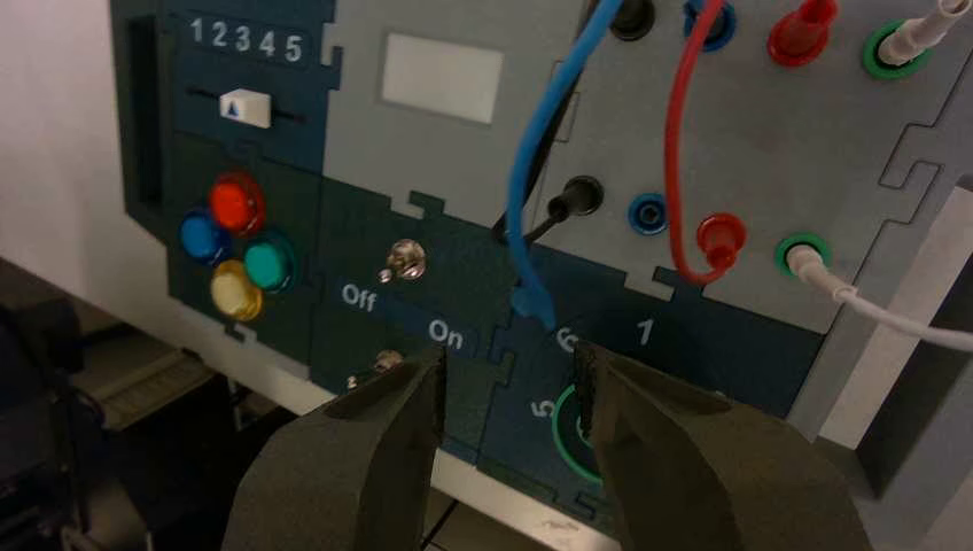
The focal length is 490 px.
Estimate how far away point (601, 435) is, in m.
0.120
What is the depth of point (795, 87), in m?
0.136
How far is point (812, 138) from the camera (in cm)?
13.7
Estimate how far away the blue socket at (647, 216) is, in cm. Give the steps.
Actual size: about 1.4 cm
Edge pixels: (647, 193), (647, 234)
Size in pixels = 234 - 193 = 41 px
Depth = focal length * actual size / size in pixels = 490 * 1.4 / 41 = 16.7 cm
